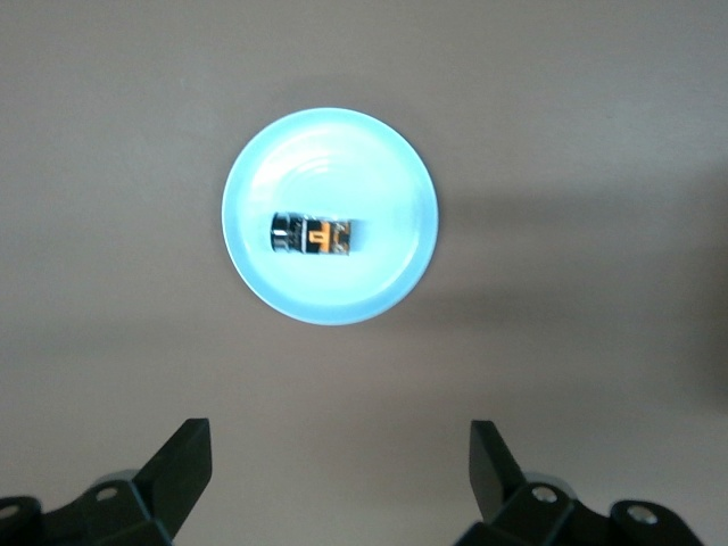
i need the depth for the spot at pixel <77, 436>
No need to be exact.
17 inches

Depth of the spot at pixel <289, 350> minus depth of the switch at <315, 236>? No need to be exact.
2 inches

Is the spot at pixel <659, 110> at less than 6.1 inches from the camera? Return a boolean.
False

Please give distance of the switch at <315, 236> from the spot at pixel <447, 155>. No need to be exact.
5 inches

Which is the more distant of the spot at pixel <297, 423> and the plate at <331, 149>?
The spot at pixel <297, 423>

I want to know how far the spot at pixel <139, 375> is from the camera. No need to be exact.
17 inches

Determine whether the spot at pixel <447, 155> is located at a distance greater than 30 inches from the camera. Return a boolean.
False

